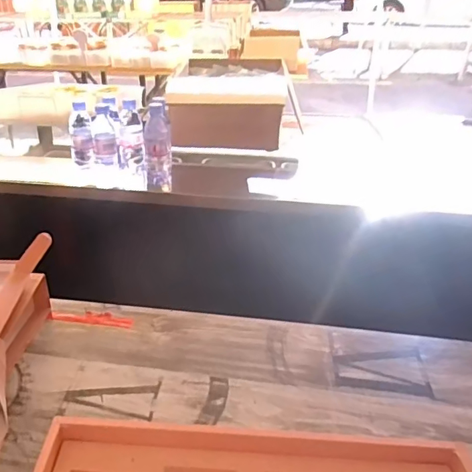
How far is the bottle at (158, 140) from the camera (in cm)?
114.8
